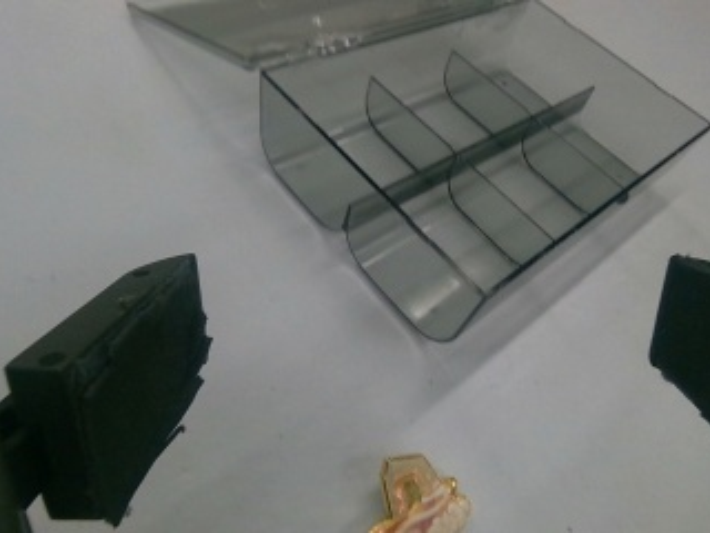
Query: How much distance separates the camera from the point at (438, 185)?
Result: About 0.220 m from the camera.
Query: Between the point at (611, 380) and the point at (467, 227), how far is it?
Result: That's roughly 0.088 m.
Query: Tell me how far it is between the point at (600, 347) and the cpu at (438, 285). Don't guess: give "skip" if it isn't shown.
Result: skip
